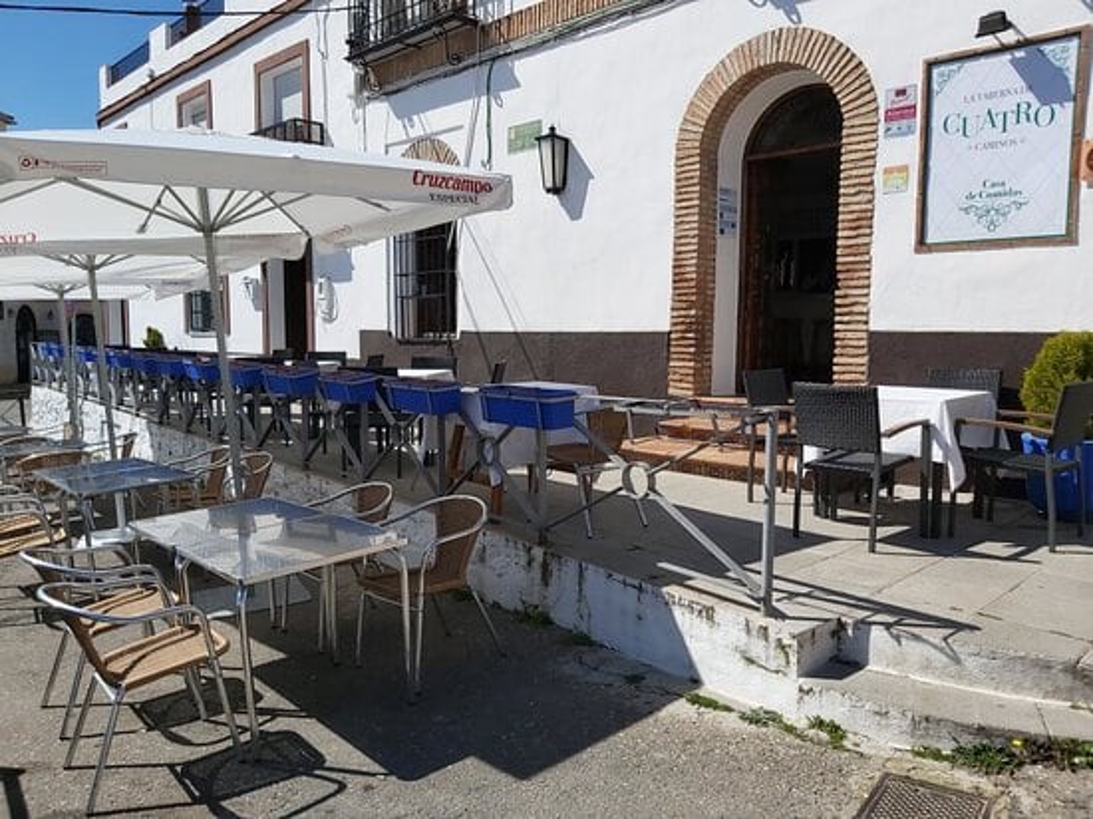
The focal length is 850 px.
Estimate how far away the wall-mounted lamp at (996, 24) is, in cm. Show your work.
Opposite edges: (974, 36), (1011, 20)
True size ~ 25.9 cm
Size in the image = sqrt((1011 - 974)**2 + (36 - 20)**2) = 40 px
Distance = focal length * true size / size in the image = 850 * 25.9 / 40 = 550.4 cm
